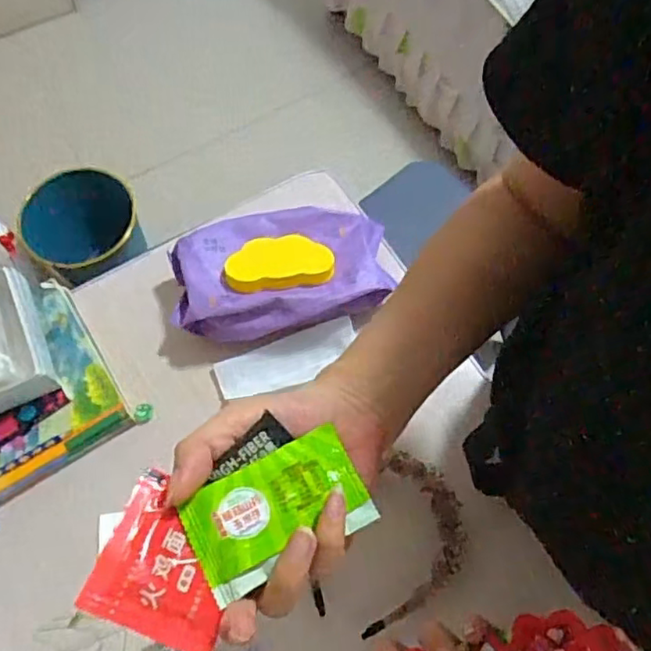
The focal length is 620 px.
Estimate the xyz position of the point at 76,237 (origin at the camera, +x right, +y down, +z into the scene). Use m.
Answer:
(-0.522, -0.184, 1.309)

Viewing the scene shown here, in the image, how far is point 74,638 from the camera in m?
0.571

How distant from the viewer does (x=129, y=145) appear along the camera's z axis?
2363mm

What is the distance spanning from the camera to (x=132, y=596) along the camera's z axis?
0.869ft

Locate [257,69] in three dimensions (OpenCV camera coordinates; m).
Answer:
(-0.193, -0.731, 1.770)

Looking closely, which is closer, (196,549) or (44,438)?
(196,549)

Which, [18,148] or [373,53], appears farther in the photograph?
[18,148]

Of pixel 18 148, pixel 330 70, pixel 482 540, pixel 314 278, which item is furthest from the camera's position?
pixel 18 148

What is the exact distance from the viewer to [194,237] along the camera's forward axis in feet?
2.160

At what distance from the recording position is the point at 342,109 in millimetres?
1771

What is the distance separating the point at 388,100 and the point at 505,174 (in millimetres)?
1406

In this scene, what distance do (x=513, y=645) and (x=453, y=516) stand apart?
251 mm

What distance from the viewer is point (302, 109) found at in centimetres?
178.9

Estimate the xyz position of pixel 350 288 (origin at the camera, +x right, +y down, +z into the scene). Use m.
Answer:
(0.026, -0.038, 0.641)

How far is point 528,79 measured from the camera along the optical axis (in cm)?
34.3

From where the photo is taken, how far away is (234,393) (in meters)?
0.650

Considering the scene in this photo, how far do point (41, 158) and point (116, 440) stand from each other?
1.823 meters

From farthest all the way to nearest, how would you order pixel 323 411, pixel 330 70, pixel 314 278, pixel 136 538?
pixel 330 70 > pixel 314 278 > pixel 323 411 > pixel 136 538

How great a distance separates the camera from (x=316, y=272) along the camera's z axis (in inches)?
25.12

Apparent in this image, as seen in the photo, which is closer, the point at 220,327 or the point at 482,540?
the point at 482,540

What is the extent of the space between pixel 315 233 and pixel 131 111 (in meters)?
1.833

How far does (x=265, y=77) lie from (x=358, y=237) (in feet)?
4.191

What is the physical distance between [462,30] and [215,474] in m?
1.370
